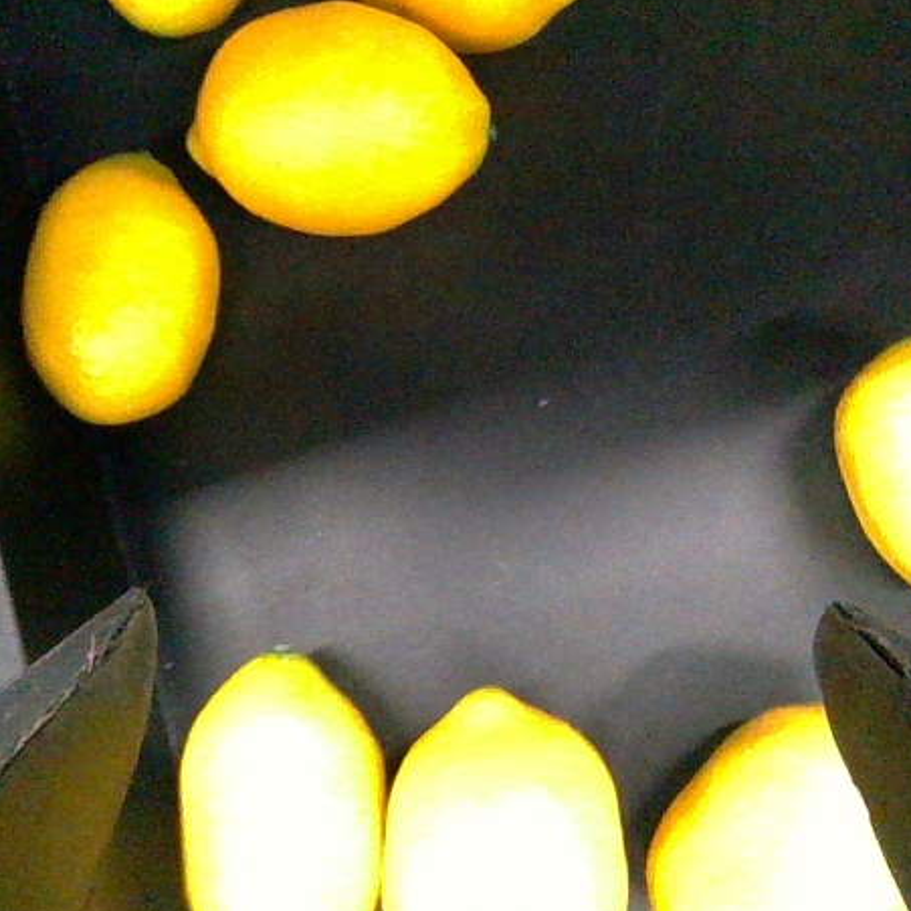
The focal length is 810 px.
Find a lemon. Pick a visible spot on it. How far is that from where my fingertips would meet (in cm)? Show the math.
Where the fingertips would meet: pixel (481, 626), depth ≈ 10.0 cm
Lemon: pixel (501, 808), depth ≈ 19.0 cm
Ahead = object depth − fingertip depth = 19.0 − 10.0 = 9.0 cm
Right of the fingertips ≈ 1.2 cm
Down from the fingertips ≈ 6.4 cm
Total distance = √(ahead² + right² + down²) = √(9.0² + 1.2² + 6.4²) = 11.1 cm
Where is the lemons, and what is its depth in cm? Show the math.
Pixel: (338, 118)
Edges: (204, 75), (478, 167)
Apparent size = √((478 − 204)² + (167 − 75)²) = 289 px
Actual size ≈ 8.5 cm
Depth = focal length × actual size / apparent size = 810 × 8.5 / 289 = 23.8 cm
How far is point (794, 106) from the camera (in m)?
0.277
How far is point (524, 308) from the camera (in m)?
0.268
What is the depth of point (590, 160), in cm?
27.5
